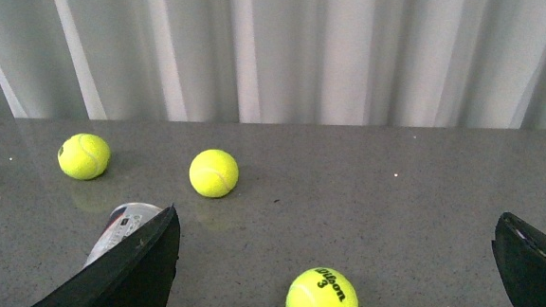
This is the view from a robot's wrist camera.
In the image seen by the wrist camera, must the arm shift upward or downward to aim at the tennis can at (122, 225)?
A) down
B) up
A)

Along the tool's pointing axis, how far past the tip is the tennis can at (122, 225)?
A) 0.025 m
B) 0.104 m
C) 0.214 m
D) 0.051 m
C)

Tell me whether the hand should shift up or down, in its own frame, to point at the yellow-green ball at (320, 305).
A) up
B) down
B)

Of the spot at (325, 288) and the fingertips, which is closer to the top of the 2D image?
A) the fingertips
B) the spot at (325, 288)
A)

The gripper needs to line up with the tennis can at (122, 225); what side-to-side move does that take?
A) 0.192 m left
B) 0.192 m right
A)

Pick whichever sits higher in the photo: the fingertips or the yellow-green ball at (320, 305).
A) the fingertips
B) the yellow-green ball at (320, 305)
A)

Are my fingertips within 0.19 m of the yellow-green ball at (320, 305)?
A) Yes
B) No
B)

